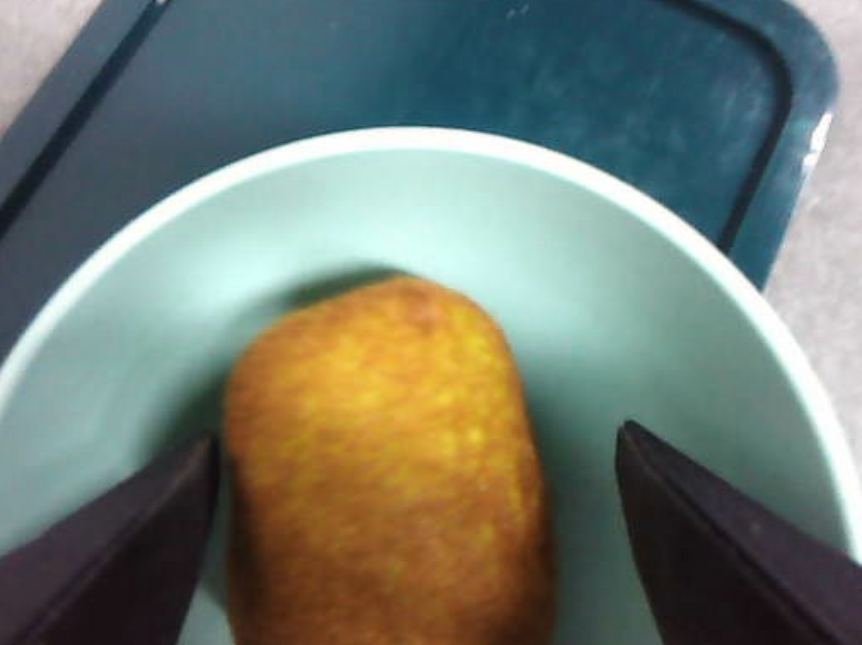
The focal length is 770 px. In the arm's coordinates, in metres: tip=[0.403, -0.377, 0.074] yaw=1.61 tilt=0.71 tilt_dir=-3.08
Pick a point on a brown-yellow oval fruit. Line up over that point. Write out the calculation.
Brown-yellow oval fruit: pixel (393, 485)
Spot straight below the gripper: (427, 448)
Offset right in the image ≈ -0.004 m
Offset up in the image ≈ -0.007 m
Image right, in the arm's axes = (cos(yaw), sin(yaw)) = (cos(1.61), sin(1.61)) = (-0.039, 0.999)
Image up, in the arm's axes = (-sin(yaw), cos(yaw)) = (-0.999, -0.039)
Move = offset right × image right + offset up × image up = -0.004 × (-0.039, 0.999) + (-0.007) × (-0.999, -0.039) = (0.007, -0.004) m
Goal = tip + move = (0.403, -0.377) + (0.007, -0.004) = (0.410, -0.381) m
Length of the move = √(0.007² + (-0.004)²) = 0.008 m
Lined up before the move (within 0.02 m)? 0.008 < 0.02, so yes
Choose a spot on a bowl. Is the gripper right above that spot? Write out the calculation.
Bowl: pixel (545, 193)
Spot straight below the gripper: (427, 448)
Offset right in the image ≈ 0.021 m
Offset up in the image ≈ 0.039 m
Image right, in the arm's axes = (cos(yaw), sin(yaw)) = (cos(1.61), sin(1.61)) = (-0.039, 0.999)
Image up, in the arm's axes = (-sin(yaw), cos(yaw)) = (-0.999, -0.039)
Move = offset right × image right + offset up × image up = 0.021 × (-0.039, 0.999) + 0.039 × (-0.999, -0.039) = (-0.040, 0.019) m
Goal = tip + move = (0.403, -0.377) + (-0.040, 0.019) = (0.363, -0.358) m
Length of the move = √((-0.040)² + 0.019²) = 0.044 m
Lined up (within 0.02 m)? 0.044 ≥ 0.02, so no
